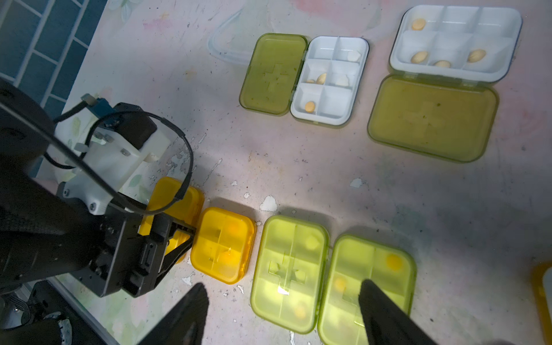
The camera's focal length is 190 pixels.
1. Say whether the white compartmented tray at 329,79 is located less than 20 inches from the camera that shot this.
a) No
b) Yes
b
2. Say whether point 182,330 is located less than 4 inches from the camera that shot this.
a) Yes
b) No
a
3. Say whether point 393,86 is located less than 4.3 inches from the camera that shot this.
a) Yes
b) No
b
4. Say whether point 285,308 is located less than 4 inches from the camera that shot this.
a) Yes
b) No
b
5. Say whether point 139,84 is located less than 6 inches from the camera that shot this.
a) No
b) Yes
a
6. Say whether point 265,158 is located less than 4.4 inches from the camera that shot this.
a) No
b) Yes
a
